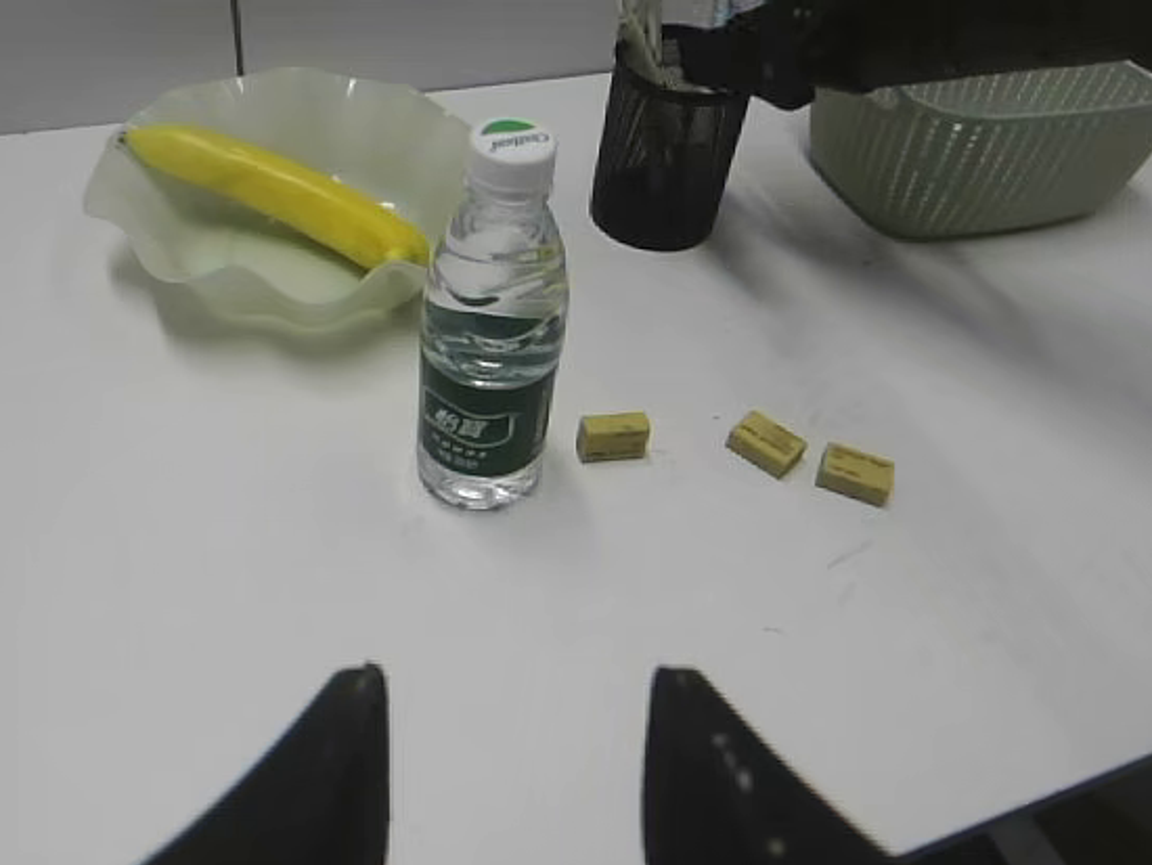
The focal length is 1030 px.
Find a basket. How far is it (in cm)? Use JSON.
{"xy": [972, 158], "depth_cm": 58.7}
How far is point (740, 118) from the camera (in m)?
0.572
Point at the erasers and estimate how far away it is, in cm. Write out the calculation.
Pixel: (765, 440)
Edge pixels: (736, 425), (796, 463)
Apparent size = √((796 − 736)² + (463 − 425)²) = 71 px
Real size ≈ 3.4 cm
Distance from the camera = focal length × real size / apparent size = 1030 × 3.4 / 71 = 49.3 cm
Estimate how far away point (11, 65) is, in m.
0.615
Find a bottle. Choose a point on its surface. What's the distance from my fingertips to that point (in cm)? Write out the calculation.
Where the fingertips would meet: pixel (515, 770), depth ≈ 12.0 cm
Bottle: pixel (493, 336), depth ≈ 39.2 cm
Ahead = object depth − fingertip depth = 39.2 − 12.0 = 27.2 cm
Right of the fingertips ≈ -0.2 cm
Down from the fingertips ≈ -8.5 cm
Distance = √(ahead² + right² + down²) = √(27.2² + (-0.2)² + (-8.5)²) = 28.5 cm
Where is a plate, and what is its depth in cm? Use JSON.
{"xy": [327, 95], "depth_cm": 61.1}
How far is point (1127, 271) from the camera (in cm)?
63.7
